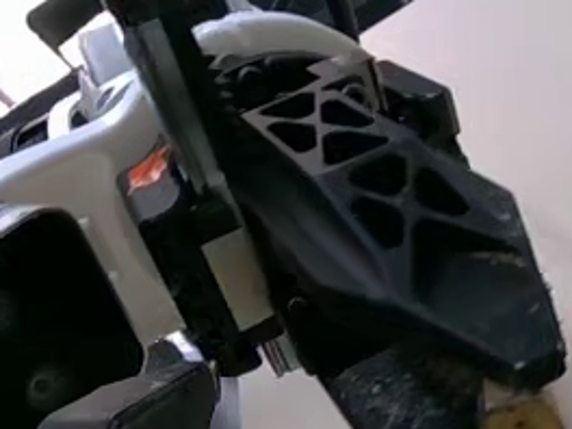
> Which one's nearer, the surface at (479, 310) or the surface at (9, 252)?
The surface at (479, 310)
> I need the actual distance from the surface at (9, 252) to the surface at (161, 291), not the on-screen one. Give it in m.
Around 0.029 m
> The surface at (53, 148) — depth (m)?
Around 0.164 m
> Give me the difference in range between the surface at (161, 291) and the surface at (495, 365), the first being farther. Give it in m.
Around 0.074 m
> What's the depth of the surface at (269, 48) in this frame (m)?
Around 0.166 m
